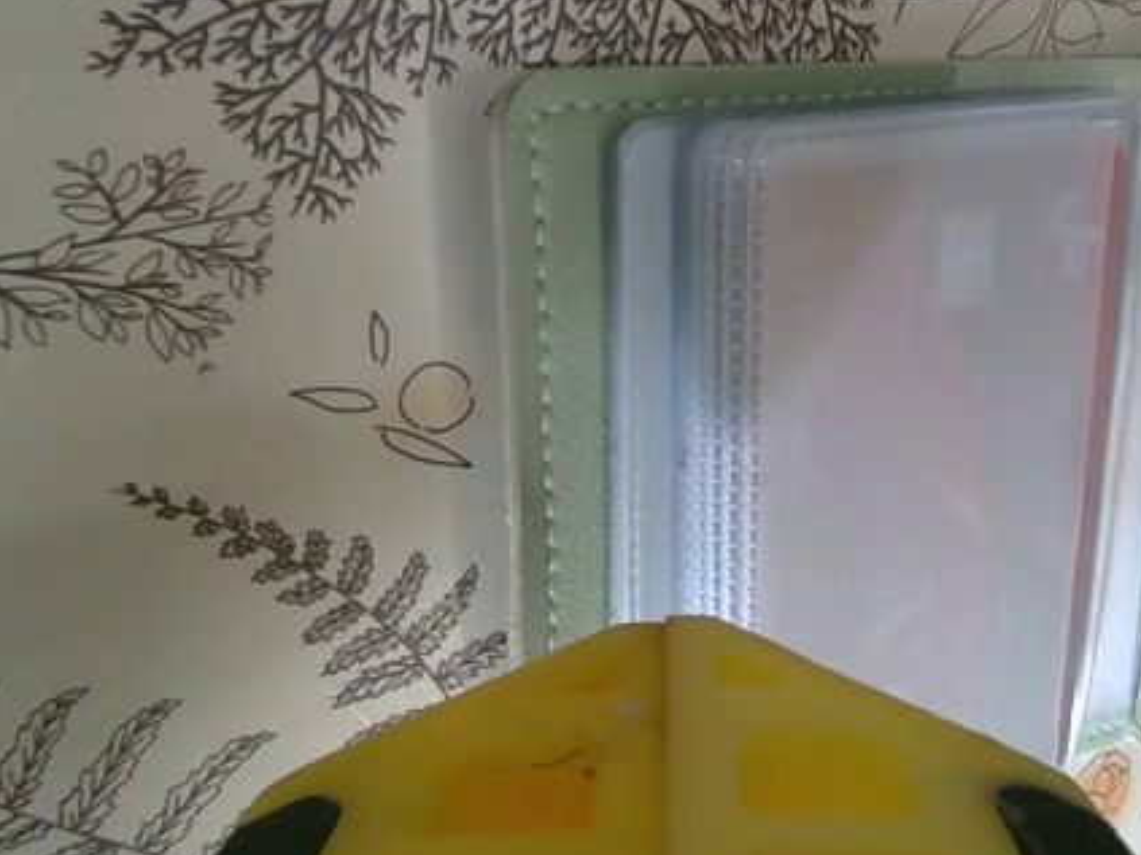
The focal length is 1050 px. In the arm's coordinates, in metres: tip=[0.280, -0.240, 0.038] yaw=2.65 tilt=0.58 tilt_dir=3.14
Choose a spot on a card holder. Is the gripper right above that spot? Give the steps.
Card holder: pixel (683, 476)
Where the gripper would land: (598, 609)
Offset right in the picture ≈ 0.009 m
Offset up in the picture ≈ 0.014 m
Picture right, in the arm's axes = (cos(yaw), sin(yaw)) = (cos(2.65), sin(2.65)) = (-0.882, 0.472)
Picture up, in the arm's axes = (-sin(yaw), cos(yaw)) = (-0.472, -0.882)
Move = offset right × picture right + offset up × picture up = 0.009 × (-0.882, 0.472) + 0.014 × (-0.472, -0.882) = (-0.015, -0.008) m
Goal = tip + move = (0.280, -0.240) + (-0.015, -0.008) = (0.265, -0.248) m
Length of the move = √((-0.015)² + (-0.008)²) = 0.017 m
Lined up (within 0.02 m)? 0.017 < 0.02, so yes
